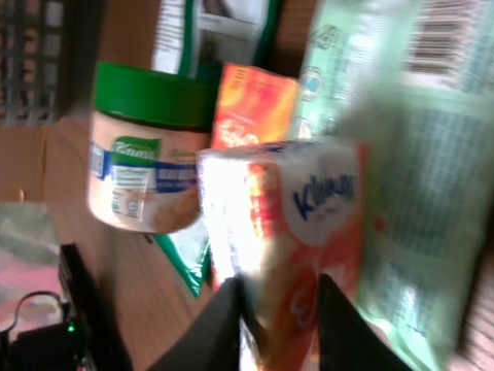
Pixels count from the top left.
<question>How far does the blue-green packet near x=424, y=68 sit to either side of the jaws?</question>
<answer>It's 44 mm to the right.</answer>
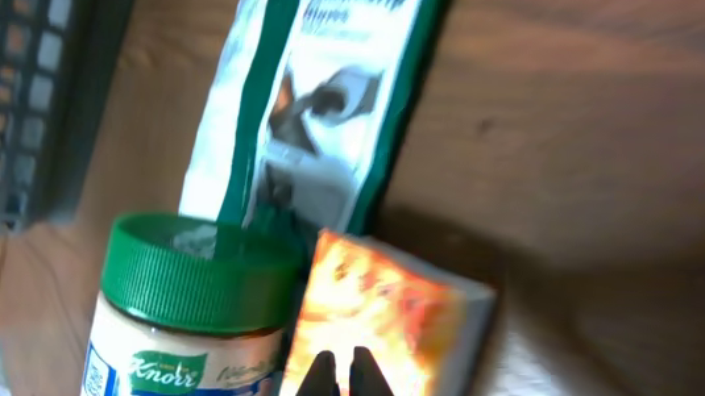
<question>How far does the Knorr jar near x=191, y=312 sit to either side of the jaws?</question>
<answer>It's 43 mm to the left.</answer>
